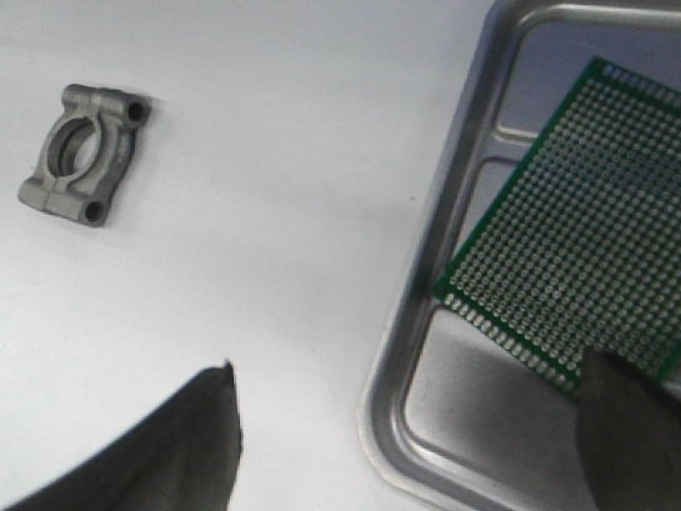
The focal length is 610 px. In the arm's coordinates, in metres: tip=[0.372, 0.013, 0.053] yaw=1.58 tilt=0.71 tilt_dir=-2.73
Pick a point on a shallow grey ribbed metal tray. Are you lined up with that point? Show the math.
Shallow grey ribbed metal tray: at (465, 429)
Spot straight below the gripper: (474, 407)
Offset right in the picture ≈ -0.003 m
Offset up in the picture ≈ -0.005 m
Picture right, in the arm's axes = (cos(yaw), sin(yaw)) = (cos(1.58), sin(1.58)) = (-0.009, 1.000)
Picture up, in the arm's axes = (-sin(yaw), cos(yaw)) = (-1.000, -0.009)
Move = offset right * picture right + offset up * picture up = -0.003 * (-0.009, 1.000) + (-0.005) * (-1.000, -0.009) = (0.005, -0.003) m
New position = tip + move = (0.372, 0.013) + (0.005, -0.003) = (0.377, 0.010) m
Distance to move = sqrt(0.005^2 + (-0.003)^2) = 0.006 m
Lined up (within 0.02 m)? 0.006 < 0.02, so yes
